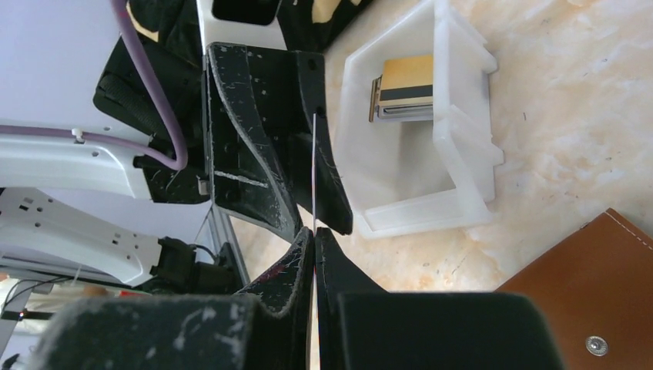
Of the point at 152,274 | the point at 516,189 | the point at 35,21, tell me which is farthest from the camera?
the point at 35,21

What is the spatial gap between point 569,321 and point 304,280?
16.2 cm

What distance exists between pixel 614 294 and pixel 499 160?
115 millimetres

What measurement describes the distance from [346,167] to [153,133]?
0.175m

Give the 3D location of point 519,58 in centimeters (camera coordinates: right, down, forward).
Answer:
(16.0, -10.7, 27.3)

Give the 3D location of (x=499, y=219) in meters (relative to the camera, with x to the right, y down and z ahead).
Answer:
(0.126, 0.023, 0.242)

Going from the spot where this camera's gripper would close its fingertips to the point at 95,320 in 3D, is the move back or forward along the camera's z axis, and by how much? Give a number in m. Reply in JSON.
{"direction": "back", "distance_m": 0.117}

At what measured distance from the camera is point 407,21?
0.924 feet

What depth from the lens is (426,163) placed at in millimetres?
317

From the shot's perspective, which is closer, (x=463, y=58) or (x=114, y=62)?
(x=114, y=62)

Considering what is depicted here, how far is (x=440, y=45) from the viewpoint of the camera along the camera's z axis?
23.8cm

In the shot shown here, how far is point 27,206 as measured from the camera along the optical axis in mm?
378

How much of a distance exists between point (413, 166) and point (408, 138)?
36 mm

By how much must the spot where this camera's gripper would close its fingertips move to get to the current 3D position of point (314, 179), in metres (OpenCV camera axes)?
(-0.003, -0.025, 0.040)

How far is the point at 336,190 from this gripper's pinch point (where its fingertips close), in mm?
39

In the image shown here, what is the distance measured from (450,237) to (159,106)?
9.67 inches

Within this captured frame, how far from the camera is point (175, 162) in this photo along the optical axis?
11.30 inches

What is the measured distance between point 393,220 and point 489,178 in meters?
0.079

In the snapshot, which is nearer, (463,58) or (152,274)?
(463,58)

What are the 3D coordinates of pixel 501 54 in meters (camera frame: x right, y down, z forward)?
(0.153, -0.116, 0.288)

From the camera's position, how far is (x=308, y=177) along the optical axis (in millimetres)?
211

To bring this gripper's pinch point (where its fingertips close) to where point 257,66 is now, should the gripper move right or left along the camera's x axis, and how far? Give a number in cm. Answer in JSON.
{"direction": "left", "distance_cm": 3.9}

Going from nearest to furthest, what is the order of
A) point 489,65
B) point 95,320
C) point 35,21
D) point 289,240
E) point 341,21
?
1. point 95,320
2. point 289,240
3. point 489,65
4. point 341,21
5. point 35,21

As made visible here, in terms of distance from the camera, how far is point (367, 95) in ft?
1.111

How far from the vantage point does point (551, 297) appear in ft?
0.607

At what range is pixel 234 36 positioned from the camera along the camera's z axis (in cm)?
20.9

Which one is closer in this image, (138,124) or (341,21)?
(138,124)
